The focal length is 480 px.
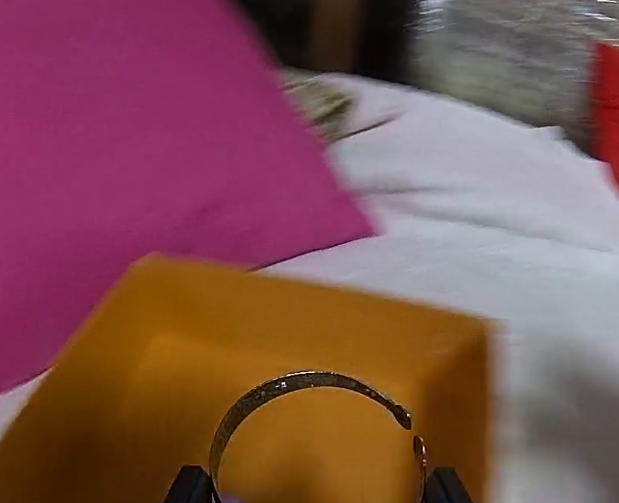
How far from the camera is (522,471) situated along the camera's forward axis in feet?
0.724

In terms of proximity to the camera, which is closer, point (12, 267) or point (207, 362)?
point (12, 267)

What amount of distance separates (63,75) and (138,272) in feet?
0.501

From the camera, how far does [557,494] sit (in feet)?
0.682

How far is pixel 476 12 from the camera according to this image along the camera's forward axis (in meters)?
0.865

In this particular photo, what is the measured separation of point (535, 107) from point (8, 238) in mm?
987

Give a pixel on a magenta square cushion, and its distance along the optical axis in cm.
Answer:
(81, 155), 27.0 cm

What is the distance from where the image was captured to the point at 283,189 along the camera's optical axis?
375mm

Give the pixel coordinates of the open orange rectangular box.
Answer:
(299,365)

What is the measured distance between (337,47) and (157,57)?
1.788ft

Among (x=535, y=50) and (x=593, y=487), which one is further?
(x=535, y=50)

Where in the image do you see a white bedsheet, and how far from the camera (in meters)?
(587, 256), 0.465 meters

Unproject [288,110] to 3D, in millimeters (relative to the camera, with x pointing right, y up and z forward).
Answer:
(-18, 127, 416)

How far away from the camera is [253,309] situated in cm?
26.2

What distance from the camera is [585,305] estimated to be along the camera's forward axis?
37.6 cm

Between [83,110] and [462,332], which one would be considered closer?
[462,332]

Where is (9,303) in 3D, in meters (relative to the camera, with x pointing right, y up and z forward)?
(-0.171, -0.021, 0.235)

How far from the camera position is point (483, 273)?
1.334 feet

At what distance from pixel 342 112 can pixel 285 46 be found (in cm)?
40.4

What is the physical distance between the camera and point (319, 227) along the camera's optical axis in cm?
40.6

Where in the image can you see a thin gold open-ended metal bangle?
(318, 470)
